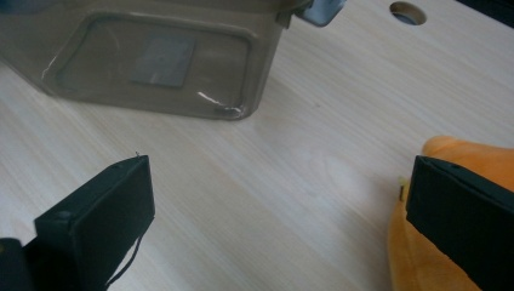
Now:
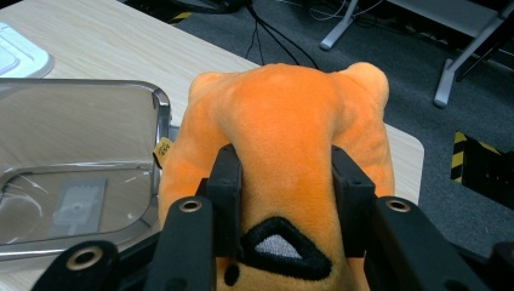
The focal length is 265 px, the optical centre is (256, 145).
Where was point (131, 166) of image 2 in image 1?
[224, 32]
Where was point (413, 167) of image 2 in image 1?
out of view
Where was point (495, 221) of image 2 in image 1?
out of view
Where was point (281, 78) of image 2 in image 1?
moved
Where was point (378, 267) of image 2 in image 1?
on the gripper
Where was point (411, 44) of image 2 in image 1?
out of view
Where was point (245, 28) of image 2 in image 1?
out of view
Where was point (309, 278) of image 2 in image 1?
moved
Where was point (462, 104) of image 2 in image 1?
out of view
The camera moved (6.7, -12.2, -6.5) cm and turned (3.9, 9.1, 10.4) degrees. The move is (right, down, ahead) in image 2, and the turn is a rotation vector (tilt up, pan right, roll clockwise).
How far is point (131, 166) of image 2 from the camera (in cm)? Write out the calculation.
Same point in image 1: (224, 32)
Lens distortion: small
Corrected for the turn = (224, 32) rotated by (-3.9, -9.1, -10.4) degrees = (163, 60)
Parallax in y = 60 - 166 = -106 px
Pixels from centre = 60 - 145 = -85 px
Depth = (focal length * move down - pixels from centre * move ahead) / parallax = (265 * (-12.2) - (-85) * (-6.5)) / (-106) = (-3233 - 552.5) / (-106) = -3785.5 / (-106) = 35.7 cm
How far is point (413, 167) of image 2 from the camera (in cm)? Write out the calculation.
Same point in image 1: out of view, so can't triangulate
Depth by eye ~ 42.4 cm
